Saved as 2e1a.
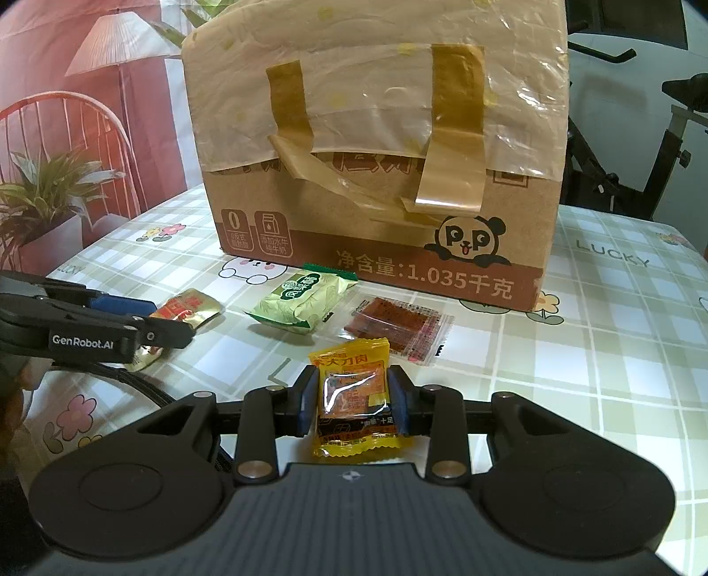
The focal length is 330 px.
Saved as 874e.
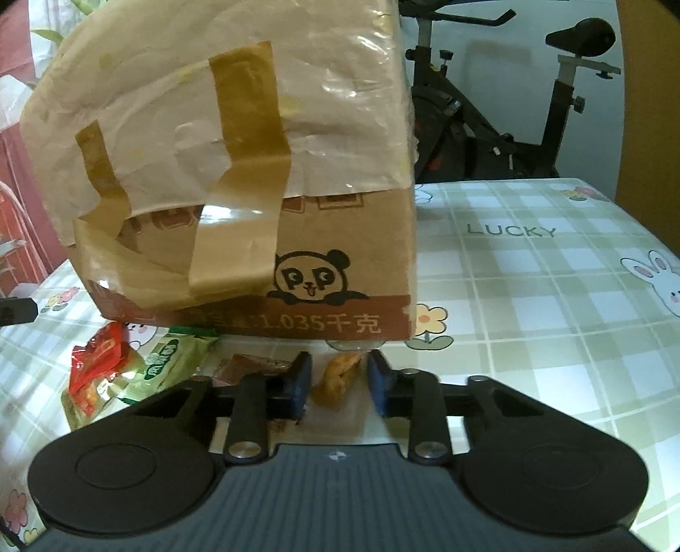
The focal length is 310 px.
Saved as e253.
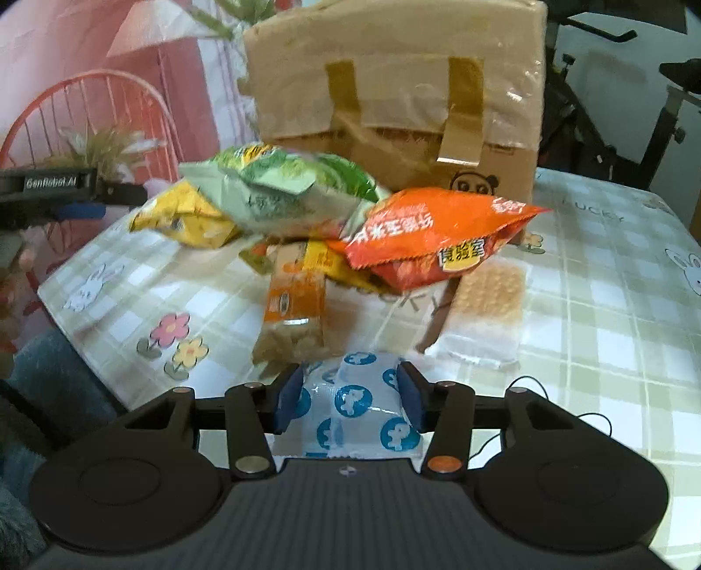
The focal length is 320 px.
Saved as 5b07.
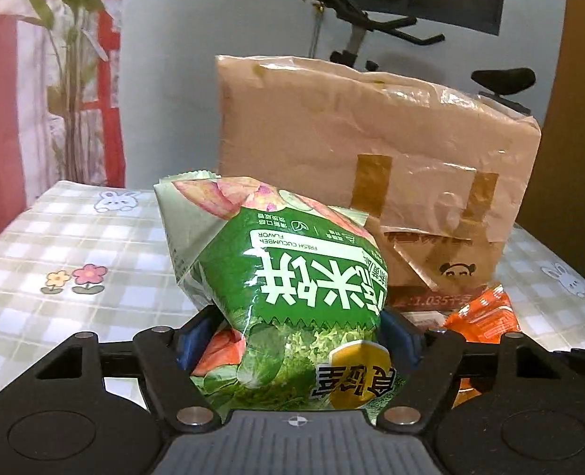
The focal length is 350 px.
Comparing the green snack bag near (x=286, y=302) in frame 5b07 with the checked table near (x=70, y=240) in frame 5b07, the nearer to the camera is the green snack bag.
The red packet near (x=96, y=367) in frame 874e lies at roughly 7 inches from the camera.
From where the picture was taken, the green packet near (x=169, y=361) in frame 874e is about 7 inches away.
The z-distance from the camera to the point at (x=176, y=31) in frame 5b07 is 41 inches.
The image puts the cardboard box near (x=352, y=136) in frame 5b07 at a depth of 10 inches.
